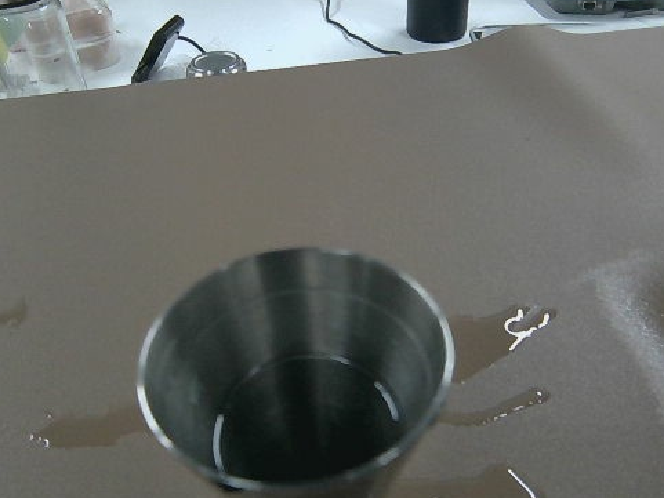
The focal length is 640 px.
Is the point at (489,229) located more distant from the camera compared to the point at (512,324)? Return JSON.
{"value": true}
Find the depth of the point at (465,244). Use cm. Return JSON.
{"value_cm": 29.4}
How far does the camera sit from the point at (580,262) in cm? Return JSON.
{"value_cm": 28.1}
What's the camera depth reading for the point at (512,439) in cm? Return JSON.
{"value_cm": 21.6}
